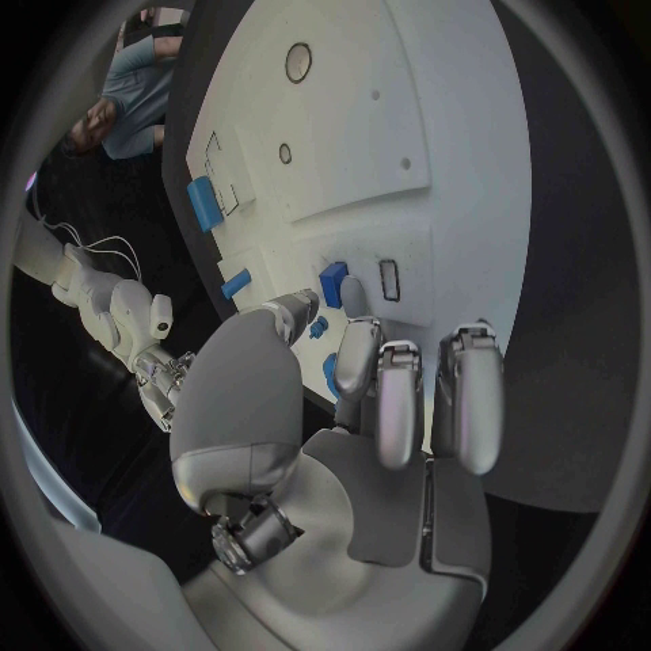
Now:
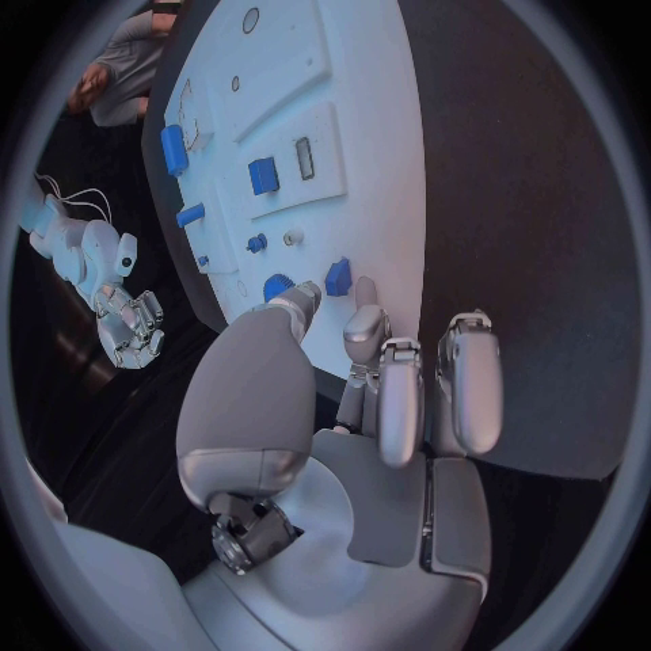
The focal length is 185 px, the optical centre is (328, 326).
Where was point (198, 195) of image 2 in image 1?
[241, 261]
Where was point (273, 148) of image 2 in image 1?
[346, 253]
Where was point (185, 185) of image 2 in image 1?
[221, 238]
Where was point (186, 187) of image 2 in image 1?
[223, 242]
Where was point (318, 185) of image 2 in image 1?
[402, 309]
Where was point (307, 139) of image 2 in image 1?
[395, 262]
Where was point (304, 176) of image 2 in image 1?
[387, 297]
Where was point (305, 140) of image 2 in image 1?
[393, 263]
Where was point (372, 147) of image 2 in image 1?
[467, 290]
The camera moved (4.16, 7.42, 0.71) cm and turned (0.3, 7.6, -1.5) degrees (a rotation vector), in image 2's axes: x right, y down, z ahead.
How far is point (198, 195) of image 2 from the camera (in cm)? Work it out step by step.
In image 1: (241, 261)
Lens distortion: too large to triangulate
Estimated depth: about 19.5 cm
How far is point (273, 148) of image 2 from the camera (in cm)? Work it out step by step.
In image 1: (346, 253)
Lens distortion: too large to triangulate
Estimated depth: about 11.8 cm
